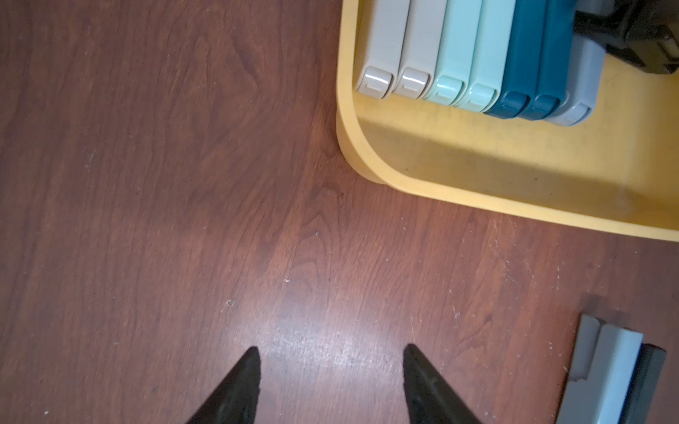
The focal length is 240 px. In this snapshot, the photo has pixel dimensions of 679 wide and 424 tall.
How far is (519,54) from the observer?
0.596 feet

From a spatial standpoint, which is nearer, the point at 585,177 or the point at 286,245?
the point at 286,245

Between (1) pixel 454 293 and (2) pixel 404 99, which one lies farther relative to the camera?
(1) pixel 454 293

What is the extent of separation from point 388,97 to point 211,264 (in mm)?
187

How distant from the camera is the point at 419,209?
21.1 cm

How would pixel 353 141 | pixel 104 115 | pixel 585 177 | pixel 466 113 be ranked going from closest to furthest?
pixel 353 141 → pixel 104 115 → pixel 466 113 → pixel 585 177

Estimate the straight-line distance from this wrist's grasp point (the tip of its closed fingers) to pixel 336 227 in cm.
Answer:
10.9

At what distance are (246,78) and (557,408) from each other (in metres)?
0.43

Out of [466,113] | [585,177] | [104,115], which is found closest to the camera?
[104,115]

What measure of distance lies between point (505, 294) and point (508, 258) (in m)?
0.03

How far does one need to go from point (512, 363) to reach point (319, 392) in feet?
0.64

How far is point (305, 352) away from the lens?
0.638 ft

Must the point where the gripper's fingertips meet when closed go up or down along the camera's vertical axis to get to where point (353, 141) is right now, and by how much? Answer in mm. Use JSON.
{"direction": "up", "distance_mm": 85}

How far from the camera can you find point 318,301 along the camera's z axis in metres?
0.20

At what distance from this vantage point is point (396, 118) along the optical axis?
0.20m

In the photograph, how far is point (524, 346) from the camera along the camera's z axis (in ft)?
0.79

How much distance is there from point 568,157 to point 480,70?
5.86 inches

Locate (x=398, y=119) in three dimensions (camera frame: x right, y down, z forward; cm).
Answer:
(5.3, -7.5, 20.1)

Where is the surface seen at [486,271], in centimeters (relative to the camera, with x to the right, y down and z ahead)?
(14.4, 5.1, 22.8)

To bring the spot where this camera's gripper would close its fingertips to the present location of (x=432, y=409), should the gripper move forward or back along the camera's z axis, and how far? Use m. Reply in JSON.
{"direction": "back", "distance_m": 0.028}

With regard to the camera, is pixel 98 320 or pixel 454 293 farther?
pixel 454 293

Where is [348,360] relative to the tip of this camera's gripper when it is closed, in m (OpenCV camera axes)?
(0.010, 0.067, 0.107)

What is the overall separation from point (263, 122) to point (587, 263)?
0.35m

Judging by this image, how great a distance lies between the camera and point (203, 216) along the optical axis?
175mm

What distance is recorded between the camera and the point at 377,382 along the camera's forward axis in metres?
0.21

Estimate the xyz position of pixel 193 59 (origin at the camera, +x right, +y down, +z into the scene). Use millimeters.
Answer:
(-102, -104, 171)

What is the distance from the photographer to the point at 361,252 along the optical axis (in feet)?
0.66
